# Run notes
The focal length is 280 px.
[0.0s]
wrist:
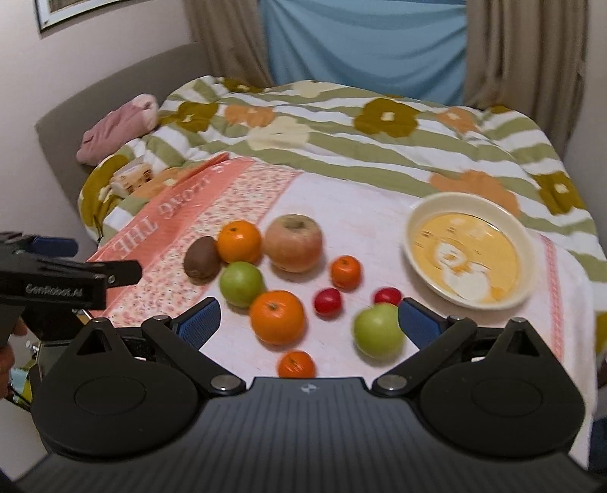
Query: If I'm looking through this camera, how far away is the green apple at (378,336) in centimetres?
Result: 24.1
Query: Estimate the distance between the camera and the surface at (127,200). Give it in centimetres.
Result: 77.5
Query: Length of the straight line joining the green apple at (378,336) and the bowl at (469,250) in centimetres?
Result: 19.6
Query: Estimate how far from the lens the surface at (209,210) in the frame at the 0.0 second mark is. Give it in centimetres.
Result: 45.7
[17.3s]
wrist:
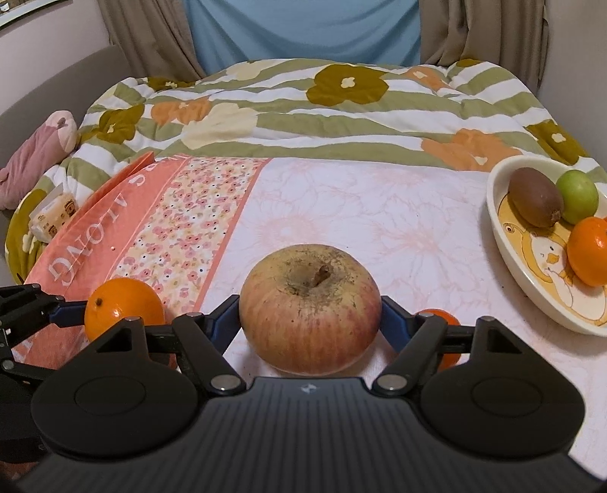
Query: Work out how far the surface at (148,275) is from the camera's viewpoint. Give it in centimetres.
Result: 21.4
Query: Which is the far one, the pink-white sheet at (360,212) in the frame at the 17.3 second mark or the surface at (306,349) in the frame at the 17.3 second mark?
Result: pink-white sheet at (360,212) in the frame at the 17.3 second mark
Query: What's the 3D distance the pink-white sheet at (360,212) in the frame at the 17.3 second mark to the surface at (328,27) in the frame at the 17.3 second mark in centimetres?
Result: 129.2
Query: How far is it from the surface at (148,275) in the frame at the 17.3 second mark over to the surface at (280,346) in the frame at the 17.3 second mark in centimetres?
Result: 16.7
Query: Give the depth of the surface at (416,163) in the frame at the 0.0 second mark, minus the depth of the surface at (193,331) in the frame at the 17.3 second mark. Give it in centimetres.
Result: 72.0
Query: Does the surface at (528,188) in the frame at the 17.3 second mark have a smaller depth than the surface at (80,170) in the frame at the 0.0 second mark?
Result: Yep.
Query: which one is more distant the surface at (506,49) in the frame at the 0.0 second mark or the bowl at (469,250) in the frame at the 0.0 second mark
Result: surface at (506,49) in the frame at the 0.0 second mark
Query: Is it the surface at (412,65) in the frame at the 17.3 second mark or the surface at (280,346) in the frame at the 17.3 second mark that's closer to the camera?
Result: surface at (280,346) in the frame at the 17.3 second mark
